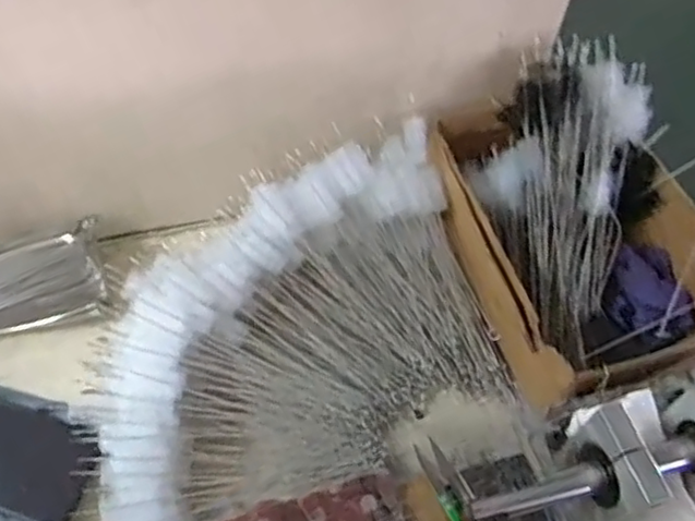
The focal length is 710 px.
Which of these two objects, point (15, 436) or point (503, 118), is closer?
point (15, 436)

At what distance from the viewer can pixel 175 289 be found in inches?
22.04

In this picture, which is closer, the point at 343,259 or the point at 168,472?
the point at 168,472

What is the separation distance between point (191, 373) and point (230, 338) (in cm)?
4.2

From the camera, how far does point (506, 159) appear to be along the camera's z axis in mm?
675

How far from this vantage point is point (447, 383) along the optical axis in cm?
60.7

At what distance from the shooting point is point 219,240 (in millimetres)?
603

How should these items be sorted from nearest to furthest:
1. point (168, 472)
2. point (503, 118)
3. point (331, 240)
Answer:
point (168, 472) < point (331, 240) < point (503, 118)

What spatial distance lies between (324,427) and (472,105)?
0.333 m

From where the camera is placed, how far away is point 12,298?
578 millimetres

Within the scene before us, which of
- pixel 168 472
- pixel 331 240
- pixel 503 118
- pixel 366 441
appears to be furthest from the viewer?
pixel 503 118

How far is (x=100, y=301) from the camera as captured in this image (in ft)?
1.946

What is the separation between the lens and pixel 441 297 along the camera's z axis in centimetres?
62.2

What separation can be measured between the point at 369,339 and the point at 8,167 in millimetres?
329

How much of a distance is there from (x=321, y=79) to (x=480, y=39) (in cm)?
15.0

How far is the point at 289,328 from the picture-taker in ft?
1.930

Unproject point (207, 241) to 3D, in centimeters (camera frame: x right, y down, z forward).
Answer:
(-11.8, -1.5, 60.0)

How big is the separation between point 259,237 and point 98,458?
0.735ft

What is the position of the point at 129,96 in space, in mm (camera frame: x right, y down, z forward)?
(-171, -127, 564)

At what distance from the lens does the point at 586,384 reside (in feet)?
1.695

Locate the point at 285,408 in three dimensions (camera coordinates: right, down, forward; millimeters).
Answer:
(-50, 119, 562)

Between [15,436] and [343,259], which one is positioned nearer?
[15,436]

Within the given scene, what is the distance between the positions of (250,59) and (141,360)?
0.245 m
